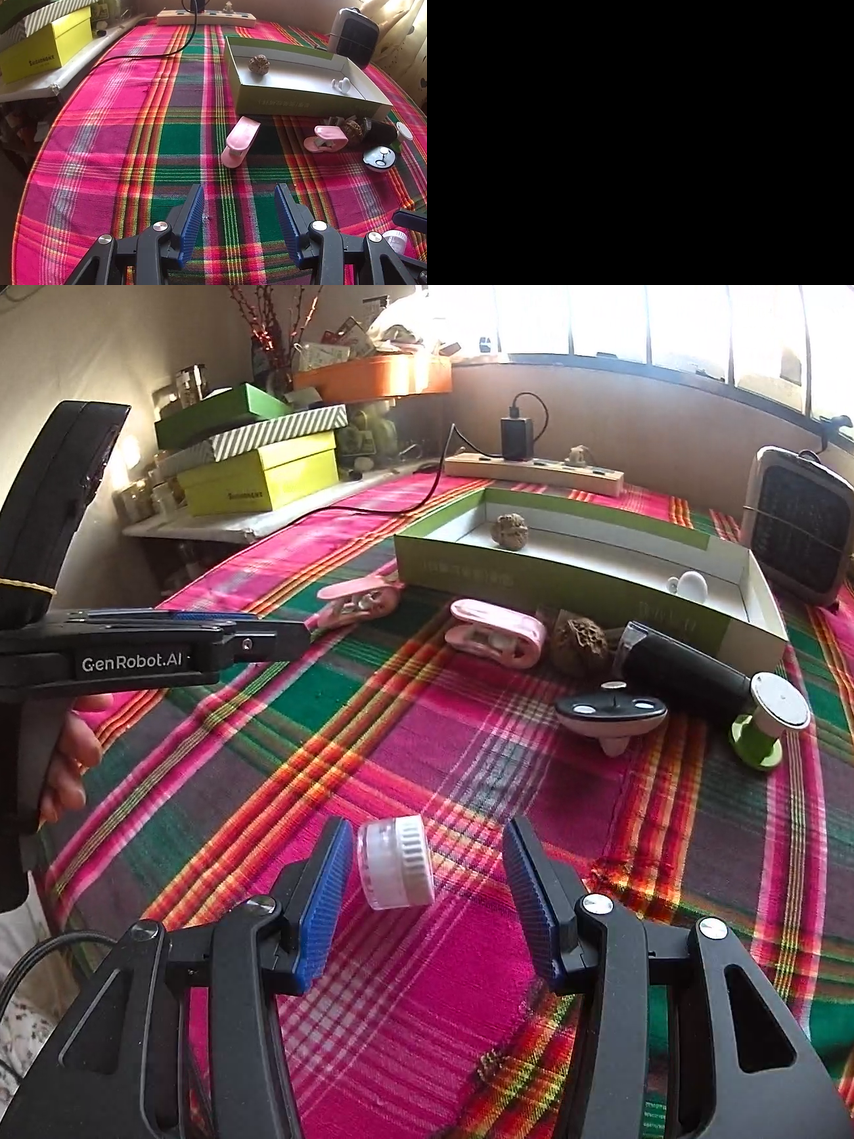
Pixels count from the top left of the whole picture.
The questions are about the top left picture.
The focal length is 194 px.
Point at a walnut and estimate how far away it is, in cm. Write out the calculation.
Location: (259, 65)
Edges: (249, 61), (269, 68)
Size in pixels = √((269 - 249)² + (68 - 61)²) = 21 px
Real size ≈ 2.8 cm
Distance = focal length · real size / size in pixels = 194 · 2.8 / 21 = 25.9 cm
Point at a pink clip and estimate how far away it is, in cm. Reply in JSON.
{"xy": [238, 143], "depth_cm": 14.4}
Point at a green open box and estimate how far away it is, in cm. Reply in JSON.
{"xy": [301, 106], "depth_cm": 20.0}
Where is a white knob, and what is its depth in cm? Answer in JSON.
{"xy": [342, 85], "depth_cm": 26.1}
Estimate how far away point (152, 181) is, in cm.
13.6
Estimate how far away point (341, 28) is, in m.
0.32
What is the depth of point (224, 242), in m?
0.12
